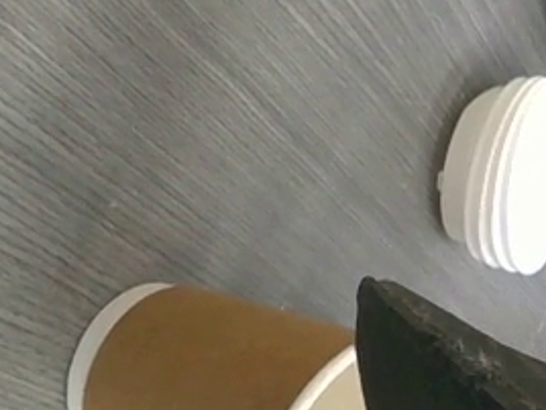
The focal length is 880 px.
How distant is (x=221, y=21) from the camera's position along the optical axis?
0.29 metres

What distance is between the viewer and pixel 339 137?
0.36 metres

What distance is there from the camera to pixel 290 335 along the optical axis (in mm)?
250

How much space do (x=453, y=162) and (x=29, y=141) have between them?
8.82 inches

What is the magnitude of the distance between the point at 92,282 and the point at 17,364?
0.04 metres

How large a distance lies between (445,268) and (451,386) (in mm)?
350

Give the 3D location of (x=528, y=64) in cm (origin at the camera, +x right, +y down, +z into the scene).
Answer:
(12.5, -7.0, 46.1)

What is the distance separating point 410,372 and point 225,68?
0.617 feet

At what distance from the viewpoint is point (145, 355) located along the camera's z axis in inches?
10.32

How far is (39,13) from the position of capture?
0.768 feet

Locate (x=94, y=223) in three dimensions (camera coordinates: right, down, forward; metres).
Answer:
(-0.056, 0.006, 0.271)

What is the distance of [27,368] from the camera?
10.45 inches

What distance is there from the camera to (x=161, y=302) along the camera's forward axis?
283 mm

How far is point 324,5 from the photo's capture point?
1.071 feet

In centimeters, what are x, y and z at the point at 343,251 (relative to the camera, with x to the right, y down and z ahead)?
(2.8, 2.0, 38.1)

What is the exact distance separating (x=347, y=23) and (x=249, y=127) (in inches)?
2.42

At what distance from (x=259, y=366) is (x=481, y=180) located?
0.19 m

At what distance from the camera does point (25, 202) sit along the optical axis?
247mm
